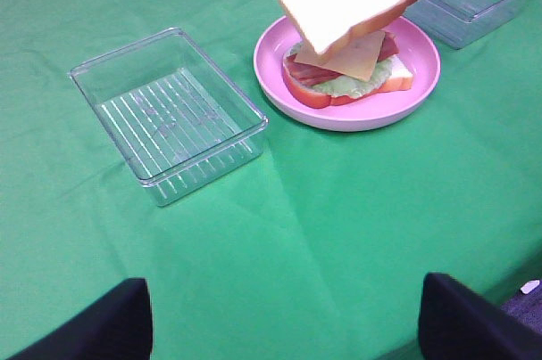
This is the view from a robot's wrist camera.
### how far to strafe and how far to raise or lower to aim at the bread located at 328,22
4.5 centimeters to the right, 7.3 centimeters up

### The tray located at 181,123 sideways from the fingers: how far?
10.8 centimeters to the left

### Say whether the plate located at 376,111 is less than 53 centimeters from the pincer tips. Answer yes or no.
Yes

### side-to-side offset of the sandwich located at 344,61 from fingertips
7.3 centimeters to the right

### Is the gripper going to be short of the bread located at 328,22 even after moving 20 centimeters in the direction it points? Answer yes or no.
Yes

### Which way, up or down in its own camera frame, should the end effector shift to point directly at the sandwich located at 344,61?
Up

